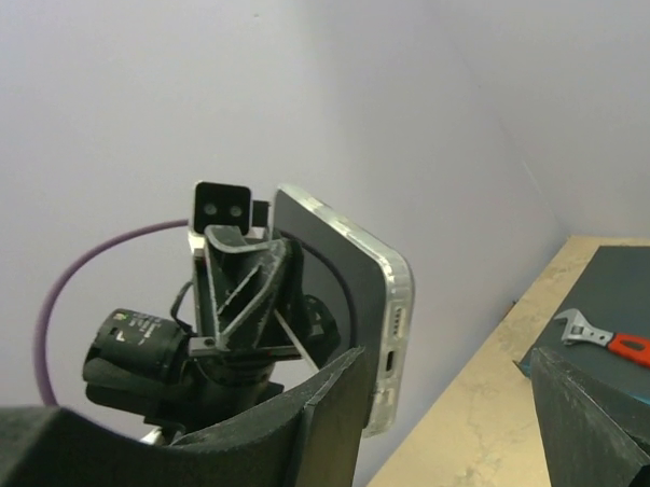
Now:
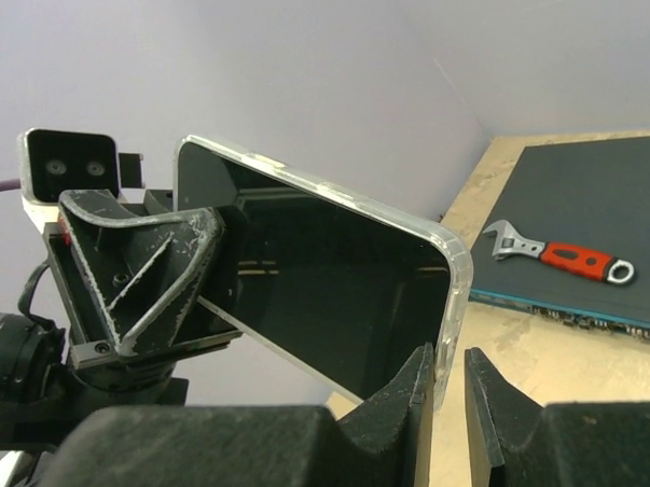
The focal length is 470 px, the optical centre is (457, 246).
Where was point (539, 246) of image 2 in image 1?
[607, 335]
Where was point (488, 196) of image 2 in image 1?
[561, 288]
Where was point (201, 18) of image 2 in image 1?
[344, 116]
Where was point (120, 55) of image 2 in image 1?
[281, 138]
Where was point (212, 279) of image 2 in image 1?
moved
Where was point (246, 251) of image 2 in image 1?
moved
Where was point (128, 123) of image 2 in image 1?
[275, 189]
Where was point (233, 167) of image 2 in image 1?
moved
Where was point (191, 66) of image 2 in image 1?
[330, 150]
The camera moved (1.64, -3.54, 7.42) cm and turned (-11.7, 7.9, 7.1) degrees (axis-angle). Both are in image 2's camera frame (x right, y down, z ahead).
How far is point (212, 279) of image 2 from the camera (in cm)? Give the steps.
Match in image 1: it moved, so can't triangulate
Depth by eye ~ 20.6 cm
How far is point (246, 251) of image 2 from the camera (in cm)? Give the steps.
Match in image 1: it moved, so can't triangulate
Depth by eye ~ 19.0 cm
